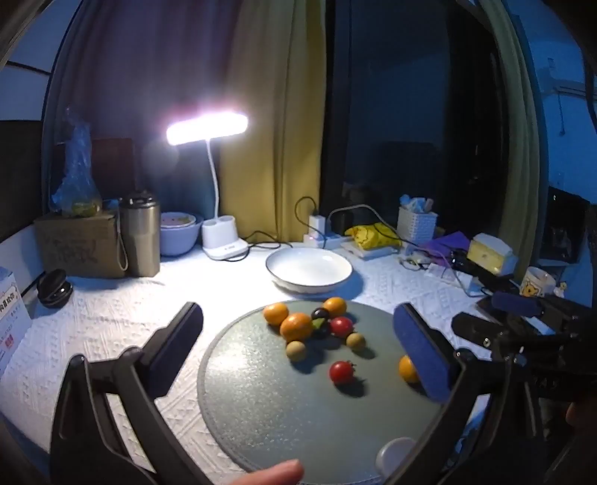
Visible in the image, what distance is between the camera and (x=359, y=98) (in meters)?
0.618

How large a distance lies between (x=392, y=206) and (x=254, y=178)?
534 millimetres

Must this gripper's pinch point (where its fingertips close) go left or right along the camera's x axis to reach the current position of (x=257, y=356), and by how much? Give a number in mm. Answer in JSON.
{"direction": "left", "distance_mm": 49}

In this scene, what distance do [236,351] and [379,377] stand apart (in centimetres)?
18.4

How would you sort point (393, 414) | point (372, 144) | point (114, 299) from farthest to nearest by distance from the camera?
1. point (372, 144)
2. point (114, 299)
3. point (393, 414)

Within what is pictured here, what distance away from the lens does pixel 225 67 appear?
0.435 m

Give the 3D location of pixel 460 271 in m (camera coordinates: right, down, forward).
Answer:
(0.416, 0.076, 0.465)

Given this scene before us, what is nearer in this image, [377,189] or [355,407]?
[355,407]

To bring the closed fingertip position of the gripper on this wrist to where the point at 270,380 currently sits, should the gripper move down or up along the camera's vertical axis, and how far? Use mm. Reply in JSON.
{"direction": "down", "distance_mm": 126}

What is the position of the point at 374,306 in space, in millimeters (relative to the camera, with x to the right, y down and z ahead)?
(141, 117, 382)

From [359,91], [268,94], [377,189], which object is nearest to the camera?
[268,94]

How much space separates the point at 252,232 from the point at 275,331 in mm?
372

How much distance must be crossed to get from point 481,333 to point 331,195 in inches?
24.57

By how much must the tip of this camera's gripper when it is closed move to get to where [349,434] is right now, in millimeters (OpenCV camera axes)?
(53, 155, 29)

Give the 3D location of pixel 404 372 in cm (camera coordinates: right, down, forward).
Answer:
(12.5, 15.2, 21.0)

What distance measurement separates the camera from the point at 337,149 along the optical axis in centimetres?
65.2

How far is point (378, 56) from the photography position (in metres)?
0.582

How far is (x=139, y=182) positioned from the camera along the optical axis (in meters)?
0.493

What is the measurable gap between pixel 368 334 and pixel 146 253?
0.420 m

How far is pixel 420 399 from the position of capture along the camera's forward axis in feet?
0.620

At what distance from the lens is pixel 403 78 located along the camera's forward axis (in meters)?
0.650

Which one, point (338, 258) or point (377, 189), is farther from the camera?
point (377, 189)

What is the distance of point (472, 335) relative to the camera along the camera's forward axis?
0.116m

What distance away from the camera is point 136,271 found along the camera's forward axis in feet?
1.223

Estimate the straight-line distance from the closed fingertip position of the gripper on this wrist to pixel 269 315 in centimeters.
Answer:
19.6

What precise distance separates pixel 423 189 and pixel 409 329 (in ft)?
3.118
